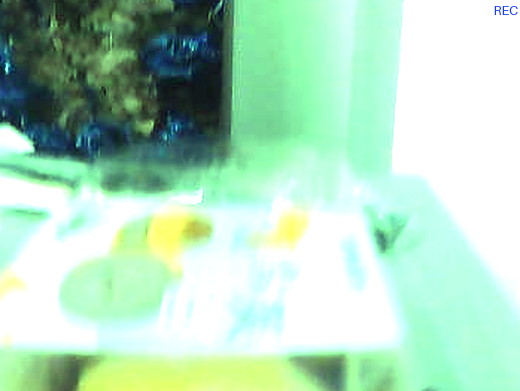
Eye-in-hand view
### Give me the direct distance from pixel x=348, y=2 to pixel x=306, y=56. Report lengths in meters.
0.062

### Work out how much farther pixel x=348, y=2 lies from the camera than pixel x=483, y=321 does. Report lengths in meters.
0.387

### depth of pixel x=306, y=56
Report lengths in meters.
0.632

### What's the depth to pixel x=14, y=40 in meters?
0.507

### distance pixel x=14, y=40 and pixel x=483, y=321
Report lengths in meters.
0.414

